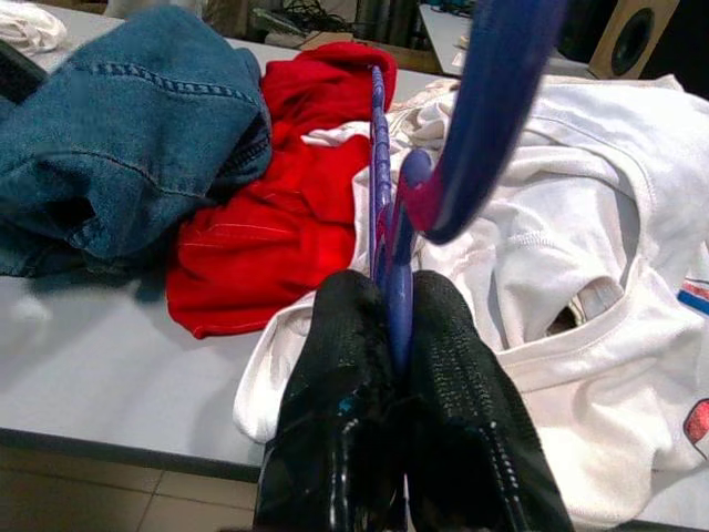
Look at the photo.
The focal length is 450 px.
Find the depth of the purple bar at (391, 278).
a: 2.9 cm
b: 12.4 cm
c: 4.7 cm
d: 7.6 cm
d
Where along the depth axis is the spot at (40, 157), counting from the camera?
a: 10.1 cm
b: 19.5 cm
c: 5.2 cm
b
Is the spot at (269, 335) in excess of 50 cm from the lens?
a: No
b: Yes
a
